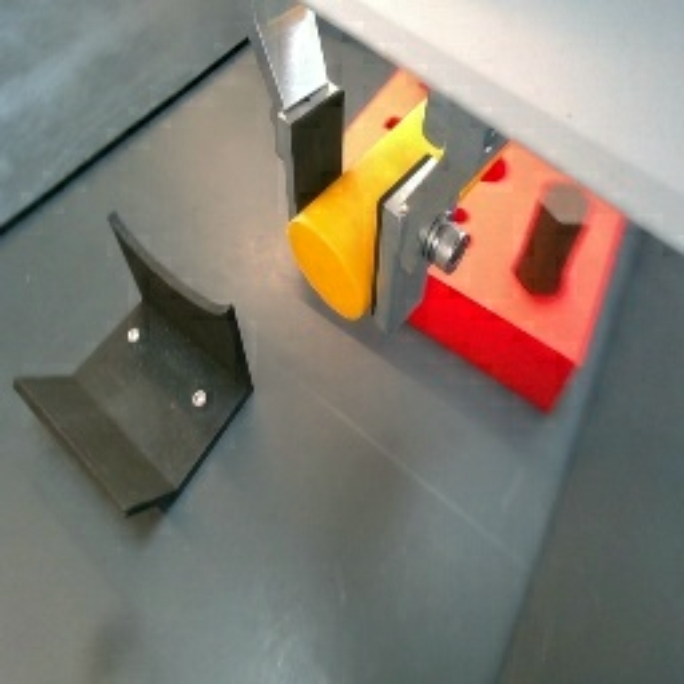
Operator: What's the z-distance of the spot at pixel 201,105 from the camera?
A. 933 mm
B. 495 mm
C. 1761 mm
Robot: B. 495 mm
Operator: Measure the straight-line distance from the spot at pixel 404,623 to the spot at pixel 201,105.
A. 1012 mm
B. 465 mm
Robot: B. 465 mm
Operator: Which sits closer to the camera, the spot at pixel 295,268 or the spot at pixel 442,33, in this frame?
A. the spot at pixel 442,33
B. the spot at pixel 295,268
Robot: A. the spot at pixel 442,33
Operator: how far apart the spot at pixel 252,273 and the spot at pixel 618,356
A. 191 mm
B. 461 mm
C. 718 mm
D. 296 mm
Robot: D. 296 mm
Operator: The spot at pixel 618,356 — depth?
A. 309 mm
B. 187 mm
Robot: A. 309 mm
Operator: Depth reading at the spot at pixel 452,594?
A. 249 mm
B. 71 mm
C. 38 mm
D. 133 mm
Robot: A. 249 mm
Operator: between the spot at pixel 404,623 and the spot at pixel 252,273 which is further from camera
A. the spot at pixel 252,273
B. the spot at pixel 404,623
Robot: A. the spot at pixel 252,273
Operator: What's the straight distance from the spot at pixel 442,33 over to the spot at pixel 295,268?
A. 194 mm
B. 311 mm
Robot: B. 311 mm
